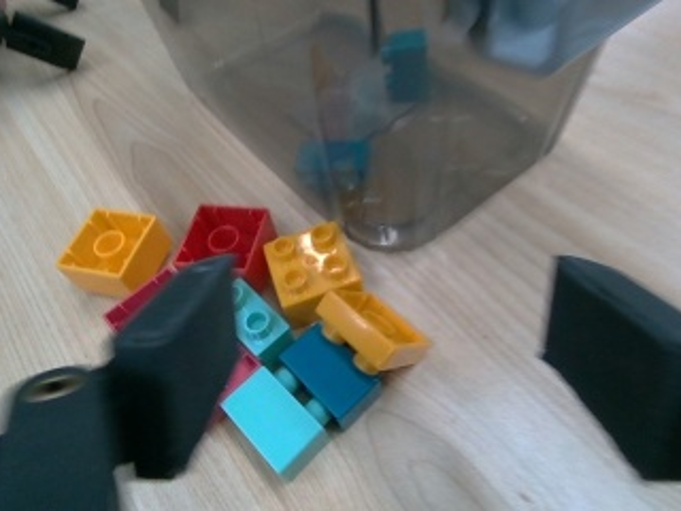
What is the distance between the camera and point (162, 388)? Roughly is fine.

~3 in

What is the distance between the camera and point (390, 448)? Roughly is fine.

~6 in

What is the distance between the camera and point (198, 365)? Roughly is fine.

~3 in

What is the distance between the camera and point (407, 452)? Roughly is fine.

~6 in

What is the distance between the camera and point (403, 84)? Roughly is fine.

~5 in

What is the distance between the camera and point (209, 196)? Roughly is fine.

~9 in

